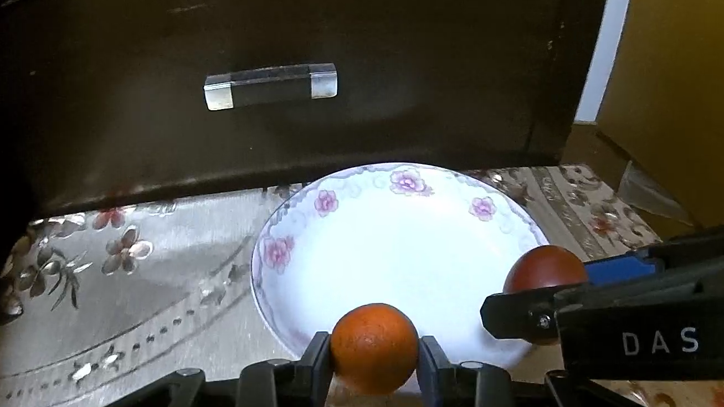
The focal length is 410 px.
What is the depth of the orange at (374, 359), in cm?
14.4
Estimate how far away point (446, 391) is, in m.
0.10
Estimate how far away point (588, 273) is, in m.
0.16
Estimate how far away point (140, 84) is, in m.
0.24
